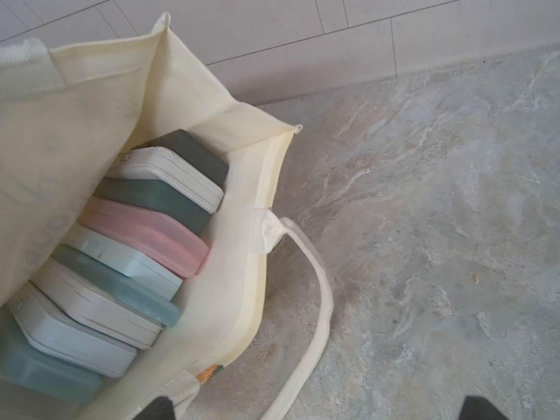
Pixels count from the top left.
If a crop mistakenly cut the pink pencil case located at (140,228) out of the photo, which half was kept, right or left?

Right.

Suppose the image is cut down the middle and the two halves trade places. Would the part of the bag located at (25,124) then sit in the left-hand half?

No.

